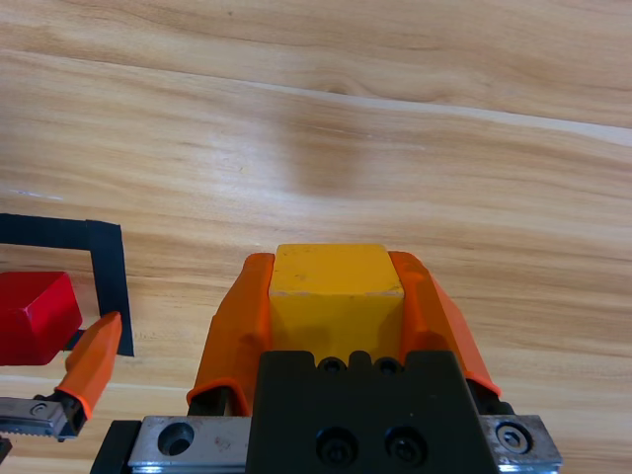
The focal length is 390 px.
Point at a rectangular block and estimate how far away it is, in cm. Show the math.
Location: (337, 293)
Opposite edges: (271, 303), (402, 303)
Span in pixels = 402 - 271 = 131 px
True span ≈ 3.8 cm
Depth = focal length * true span / span in pixels = 390 * 3.8 / 131 = 11.3 cm
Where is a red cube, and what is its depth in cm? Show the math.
Location: (40, 315)
Opposite edges: (40, 272), (40, 364)
Span in pixels = 364 - 272 = 92 px
True span ≈ 5.5 cm
Depth = focal length * true span / span in pixels = 390 * 5.5 / 92 = 23.3 cm
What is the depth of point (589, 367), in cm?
28.8
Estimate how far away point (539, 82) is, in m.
0.20
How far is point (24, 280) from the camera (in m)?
0.23
